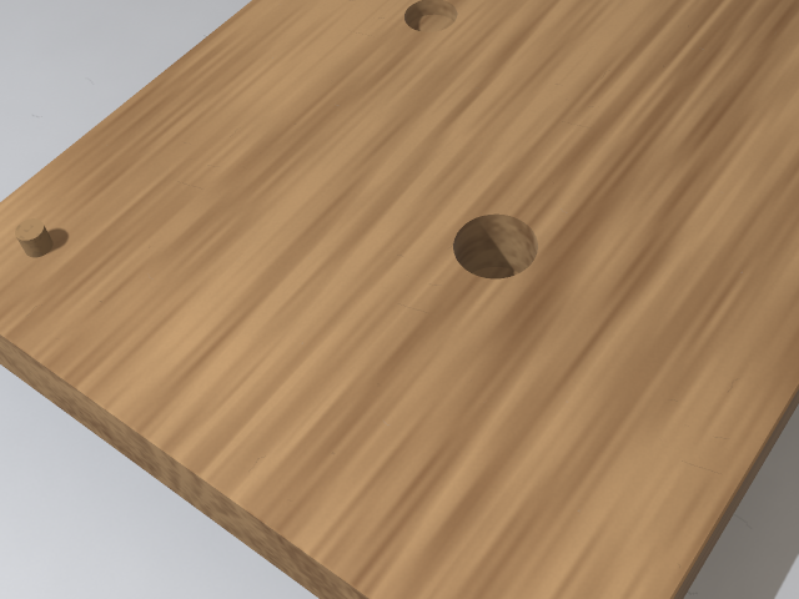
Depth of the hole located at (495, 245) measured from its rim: 0.02 metres
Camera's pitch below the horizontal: 53°
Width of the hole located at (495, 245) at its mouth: 0.02 metres
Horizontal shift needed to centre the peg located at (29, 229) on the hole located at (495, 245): 0.11 metres
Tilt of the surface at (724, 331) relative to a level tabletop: 0°
